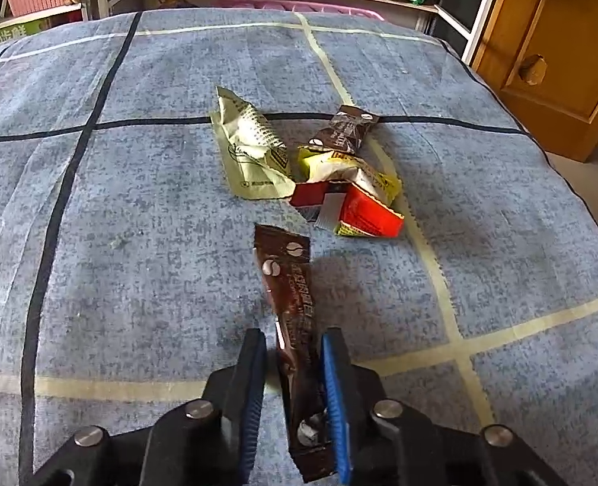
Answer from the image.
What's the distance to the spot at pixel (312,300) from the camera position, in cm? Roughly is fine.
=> 13 cm
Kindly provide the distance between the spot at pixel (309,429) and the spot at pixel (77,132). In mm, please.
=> 204 mm
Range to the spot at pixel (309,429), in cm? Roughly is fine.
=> 10 cm
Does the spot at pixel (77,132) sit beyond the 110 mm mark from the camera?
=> Yes
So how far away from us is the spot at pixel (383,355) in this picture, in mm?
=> 129 mm
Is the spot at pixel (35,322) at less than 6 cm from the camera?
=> No
